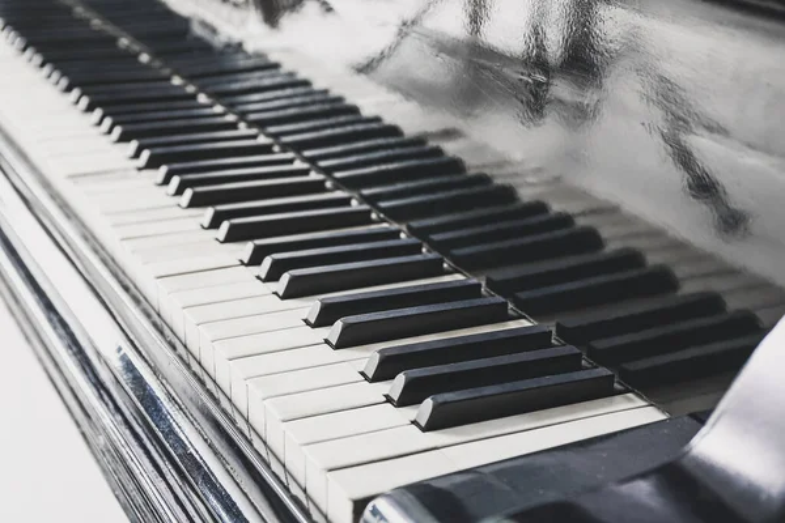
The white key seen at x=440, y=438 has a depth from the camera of 61 centimeters.
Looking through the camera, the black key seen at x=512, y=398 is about 63 centimeters away.
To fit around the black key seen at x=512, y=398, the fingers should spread 1 centimeter.
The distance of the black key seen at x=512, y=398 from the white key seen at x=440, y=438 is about 4 centimeters.
